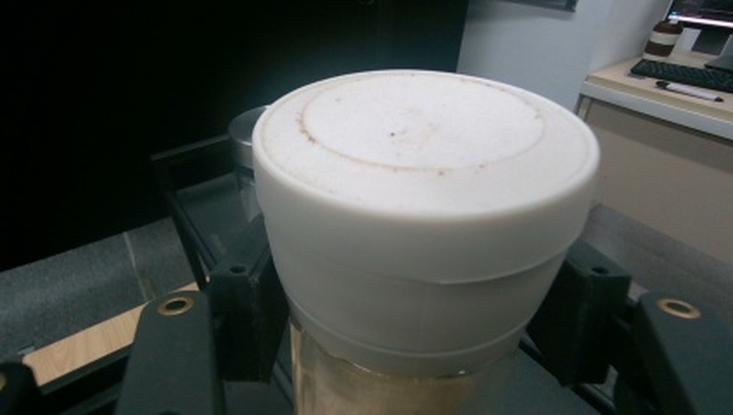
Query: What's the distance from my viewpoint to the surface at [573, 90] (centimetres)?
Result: Roughly 121.7 cm.
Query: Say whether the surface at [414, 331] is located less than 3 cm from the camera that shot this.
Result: No
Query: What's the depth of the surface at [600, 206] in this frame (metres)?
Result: I'd say 1.776 m.
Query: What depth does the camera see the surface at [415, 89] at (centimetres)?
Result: The depth is 7.6 cm.
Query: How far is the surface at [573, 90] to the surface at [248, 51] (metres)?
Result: Around 1.115 m.
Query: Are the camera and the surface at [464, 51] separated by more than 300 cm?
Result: No
